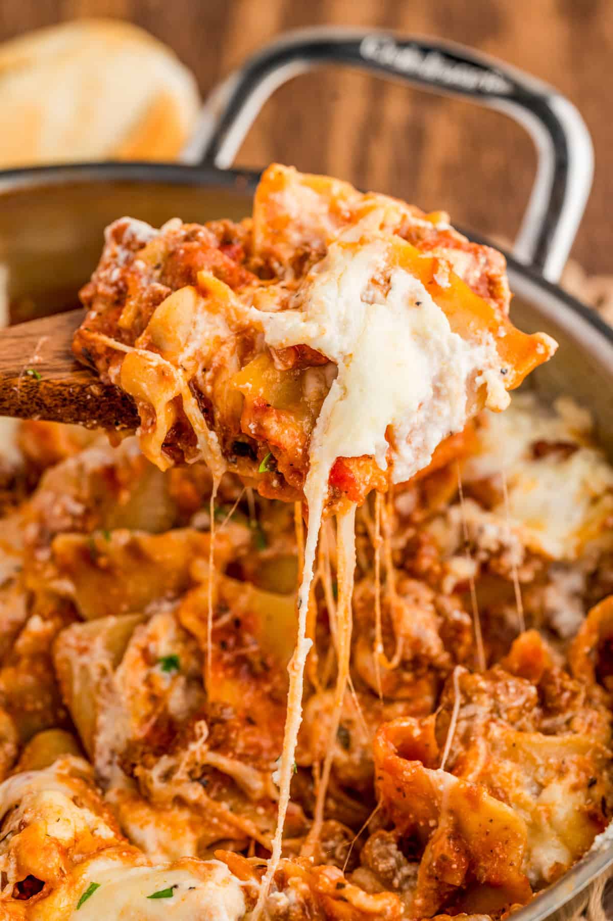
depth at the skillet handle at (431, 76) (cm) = 45.3
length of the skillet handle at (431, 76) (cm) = 10.5
